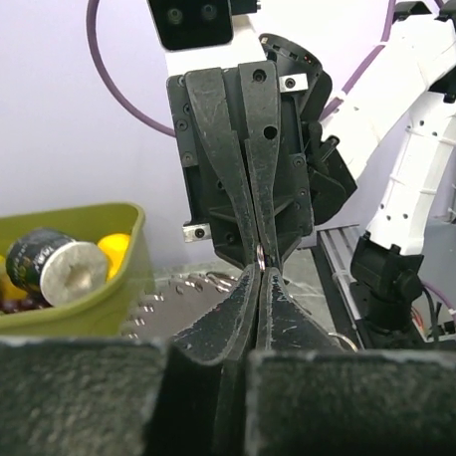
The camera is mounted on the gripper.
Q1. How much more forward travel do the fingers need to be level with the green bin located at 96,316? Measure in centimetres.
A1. I'd say 12.7 cm.

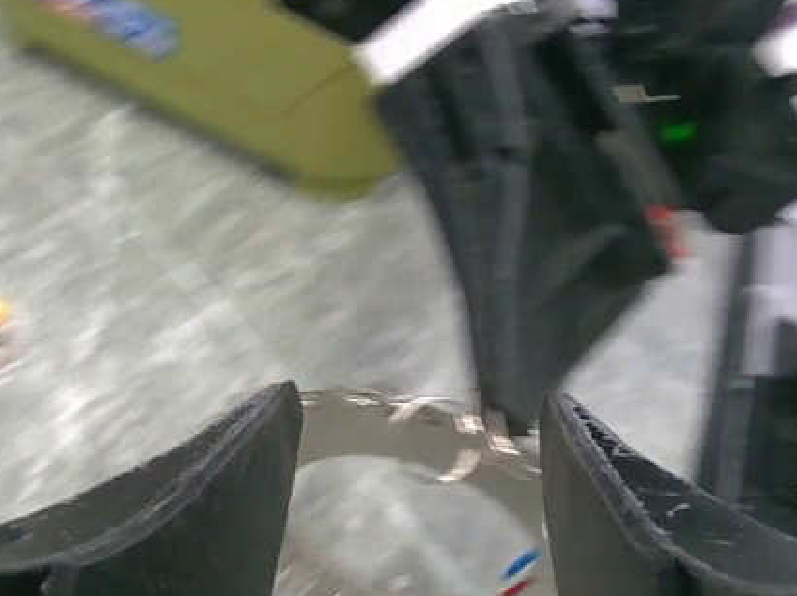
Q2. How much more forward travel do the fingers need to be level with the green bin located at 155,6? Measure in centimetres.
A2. I'd say 37.9 cm.

